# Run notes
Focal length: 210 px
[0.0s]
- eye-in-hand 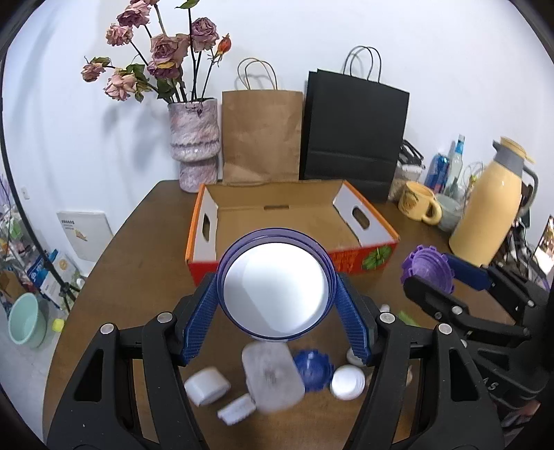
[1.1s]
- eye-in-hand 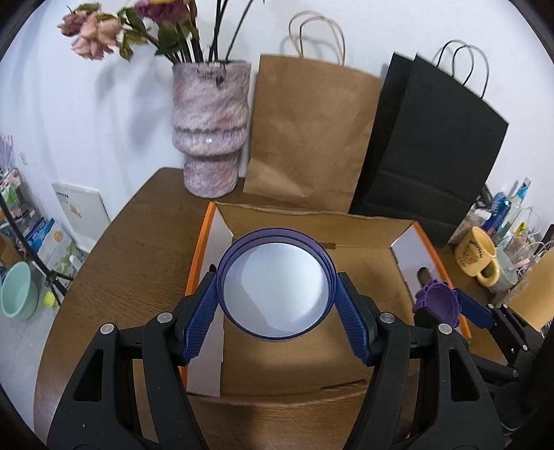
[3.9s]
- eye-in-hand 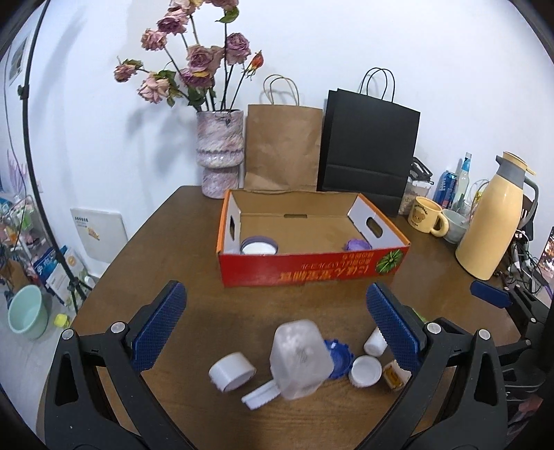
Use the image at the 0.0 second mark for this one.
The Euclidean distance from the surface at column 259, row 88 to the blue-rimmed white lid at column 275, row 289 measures 528 millimetres.
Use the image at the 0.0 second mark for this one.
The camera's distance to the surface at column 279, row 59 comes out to 434 millimetres.
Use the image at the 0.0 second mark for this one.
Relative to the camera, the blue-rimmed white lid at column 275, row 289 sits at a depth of 117 millimetres.
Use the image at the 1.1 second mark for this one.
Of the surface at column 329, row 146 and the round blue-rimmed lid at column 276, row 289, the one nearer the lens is the round blue-rimmed lid at column 276, row 289.
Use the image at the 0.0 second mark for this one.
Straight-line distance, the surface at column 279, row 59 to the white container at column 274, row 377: 612 millimetres.
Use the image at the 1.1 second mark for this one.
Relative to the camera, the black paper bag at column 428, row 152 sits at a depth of 262 millimetres.
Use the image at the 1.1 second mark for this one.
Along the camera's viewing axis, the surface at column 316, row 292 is 111 millimetres out.
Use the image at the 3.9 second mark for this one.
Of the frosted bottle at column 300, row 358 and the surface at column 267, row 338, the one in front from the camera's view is the frosted bottle at column 300, row 358.
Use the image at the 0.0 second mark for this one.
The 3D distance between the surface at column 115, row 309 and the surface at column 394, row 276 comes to 466 millimetres.
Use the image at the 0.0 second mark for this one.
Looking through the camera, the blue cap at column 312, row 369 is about 197 millimetres away.
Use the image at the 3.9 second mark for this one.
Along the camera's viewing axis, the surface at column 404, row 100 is 496 millimetres out.
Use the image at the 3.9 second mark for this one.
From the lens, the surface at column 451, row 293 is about 303 millimetres away.
